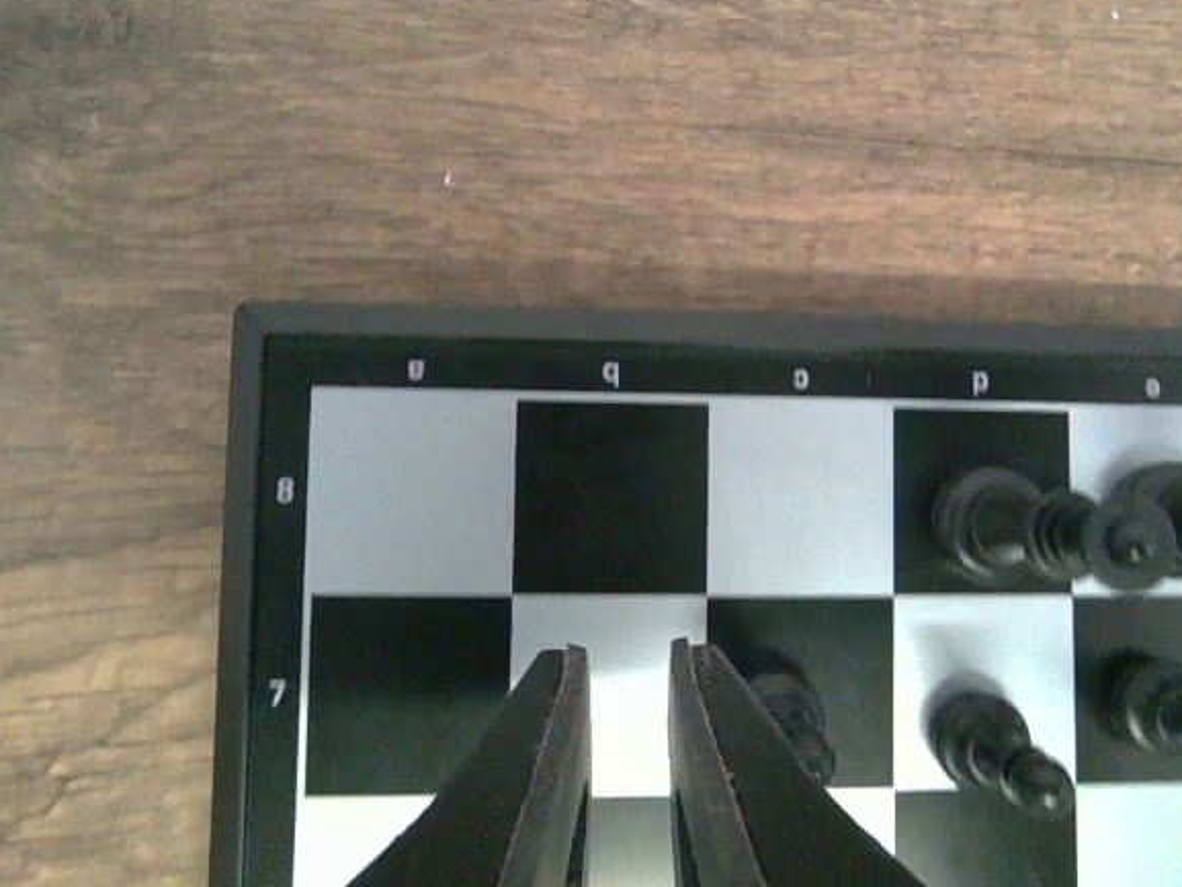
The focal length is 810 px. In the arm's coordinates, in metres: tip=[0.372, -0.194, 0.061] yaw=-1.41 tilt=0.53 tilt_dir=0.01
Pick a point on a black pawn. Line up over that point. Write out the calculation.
Black pawn: at (980, 738)
Spot straight below the gripper: (612, 636)
Offset right in the image ≈ 0.057 m
Offset up in the image ≈ -0.016 m
Image right, in the arm's axes = (cos(yaw), sin(yaw)) = (cos(-1.41), sin(-1.41)) = (0.160, -0.987)
Image up, in the arm's axes = (-sin(yaw), cos(yaw)) = (0.987, 0.160)
Move = offset right × image right + offset up × image up = 0.057 × (0.160, -0.987) + (-0.016) × (0.987, 0.160) = (-0.007, -0.059) m
New position = tip + move = (0.372, -0.194) + (-0.007, -0.059) = (0.365, -0.253) m
Length of the move = √((-0.007)² + (-0.059)²) = 0.059 m
Already lined up (within 0.02 m)? 0.059 ≥ 0.02, so no
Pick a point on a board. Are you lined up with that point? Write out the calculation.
Board: at (470, 488)
Spot straight below the gripper: (612, 636)
Offset right in the image ≈ -0.023 m
Offset up in the image ≈ 0.024 m
Image right, in the arm's axes = (cos(yaw), sin(yaw)) = (cos(-1.41), sin(-1.41)) = (0.160, -0.987)
Image up, in the arm's axes = (-sin(yaw), cos(yaw)) = (0.987, 0.160)
Move = offset right × image right + offset up × image up = -0.023 × (0.160, -0.987) + 0.024 × (0.987, 0.160) = (0.020, 0.027) m
New position = tip + move = (0.372, -0.194) + (0.020, 0.027) = (0.392, -0.167) m
Length of the move = √(0.020² + 0.027²) = 0.034 m
Lined up (within 0.02 m)? 0.034 ≥ 0.02, so no
